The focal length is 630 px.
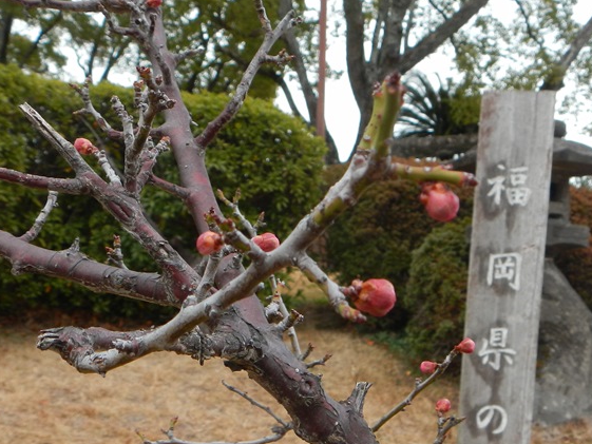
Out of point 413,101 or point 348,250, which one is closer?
point 348,250

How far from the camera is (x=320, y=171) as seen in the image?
22.6ft

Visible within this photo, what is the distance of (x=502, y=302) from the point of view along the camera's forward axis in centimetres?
305

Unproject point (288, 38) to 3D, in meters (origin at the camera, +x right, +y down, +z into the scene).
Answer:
(-0.09, -2.50, 8.89)

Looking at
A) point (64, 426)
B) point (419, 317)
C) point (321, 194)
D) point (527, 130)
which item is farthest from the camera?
point (321, 194)

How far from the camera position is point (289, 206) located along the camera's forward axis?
666cm

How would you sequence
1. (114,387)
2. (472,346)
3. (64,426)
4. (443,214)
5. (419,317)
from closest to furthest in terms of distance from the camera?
(443,214), (472,346), (64,426), (114,387), (419,317)

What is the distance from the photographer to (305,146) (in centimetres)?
672

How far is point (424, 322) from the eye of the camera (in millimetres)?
5831

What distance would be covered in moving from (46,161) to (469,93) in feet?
30.6

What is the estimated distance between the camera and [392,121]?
1.23ft

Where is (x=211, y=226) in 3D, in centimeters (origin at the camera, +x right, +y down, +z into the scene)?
(-7, 0, 56)

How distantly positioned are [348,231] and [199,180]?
6405 mm

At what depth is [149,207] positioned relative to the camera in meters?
5.92

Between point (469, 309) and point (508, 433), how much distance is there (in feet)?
2.09

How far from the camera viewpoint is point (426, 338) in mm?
5748

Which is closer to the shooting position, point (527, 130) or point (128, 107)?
point (527, 130)

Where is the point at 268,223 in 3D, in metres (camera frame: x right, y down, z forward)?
(-0.28, 0.02, 6.64)

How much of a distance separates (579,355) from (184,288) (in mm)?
5530

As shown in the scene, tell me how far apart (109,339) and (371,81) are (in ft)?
40.6

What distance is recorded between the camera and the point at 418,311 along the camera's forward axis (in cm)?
601

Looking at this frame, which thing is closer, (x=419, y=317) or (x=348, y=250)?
(x=419, y=317)

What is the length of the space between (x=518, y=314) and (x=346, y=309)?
2.81 meters
